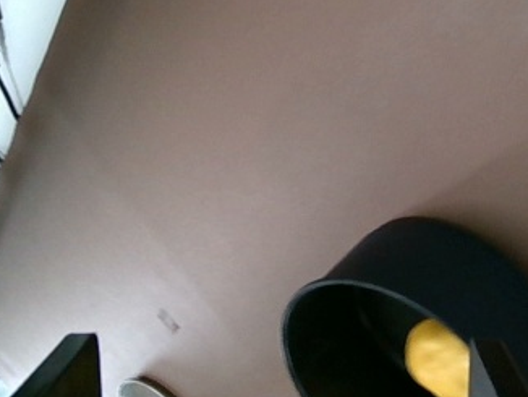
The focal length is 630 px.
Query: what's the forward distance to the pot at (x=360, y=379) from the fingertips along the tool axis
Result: In the pointing direction, the distance still to close between the jaws and the pot at (x=360, y=379) is 28.5cm.
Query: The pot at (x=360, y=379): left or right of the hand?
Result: To center on the pot at (x=360, y=379), the arm must translate right.
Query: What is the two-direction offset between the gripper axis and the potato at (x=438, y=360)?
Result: In the tool frame, pointing the fingers straight at the potato at (x=438, y=360) calls for a shift of 8.4cm right and 12.8cm down.
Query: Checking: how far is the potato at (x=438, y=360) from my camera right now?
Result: The picture puts the potato at (x=438, y=360) at a depth of 41.7cm.
